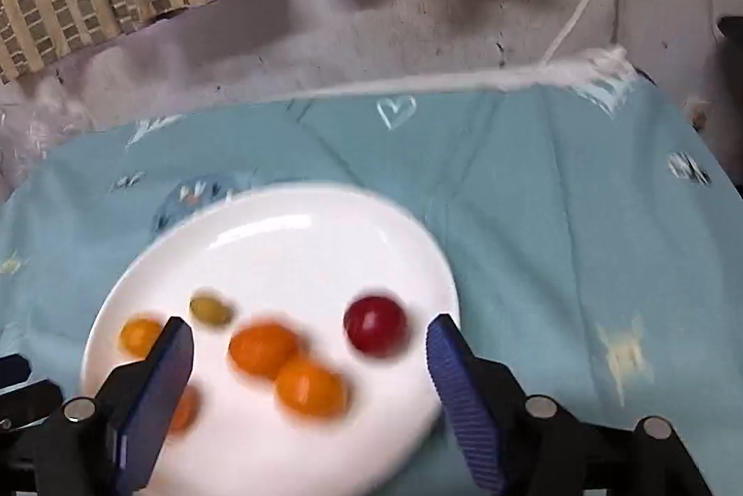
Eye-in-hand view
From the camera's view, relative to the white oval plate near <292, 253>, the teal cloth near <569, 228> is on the right.
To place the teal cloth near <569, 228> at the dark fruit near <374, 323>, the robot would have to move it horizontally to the left in the image.
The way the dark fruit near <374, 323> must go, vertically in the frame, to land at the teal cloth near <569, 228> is up.
